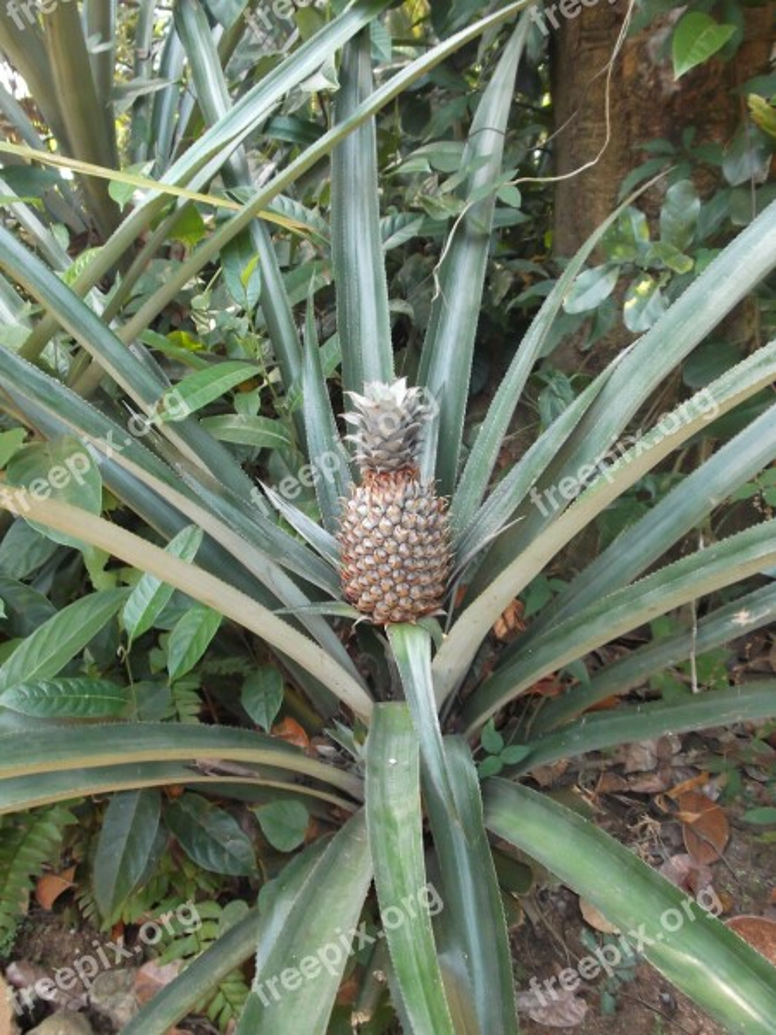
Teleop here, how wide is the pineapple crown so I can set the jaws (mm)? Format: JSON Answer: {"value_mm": 71}
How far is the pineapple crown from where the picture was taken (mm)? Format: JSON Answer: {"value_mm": 937}
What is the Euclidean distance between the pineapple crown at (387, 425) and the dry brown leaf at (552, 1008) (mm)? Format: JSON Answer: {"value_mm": 564}
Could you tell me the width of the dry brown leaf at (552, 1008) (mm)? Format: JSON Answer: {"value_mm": 42}
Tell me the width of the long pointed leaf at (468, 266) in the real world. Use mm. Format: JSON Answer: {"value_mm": 45}
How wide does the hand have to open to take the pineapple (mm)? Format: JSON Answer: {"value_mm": 93}
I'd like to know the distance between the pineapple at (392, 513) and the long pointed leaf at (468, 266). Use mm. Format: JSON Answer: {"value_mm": 281}
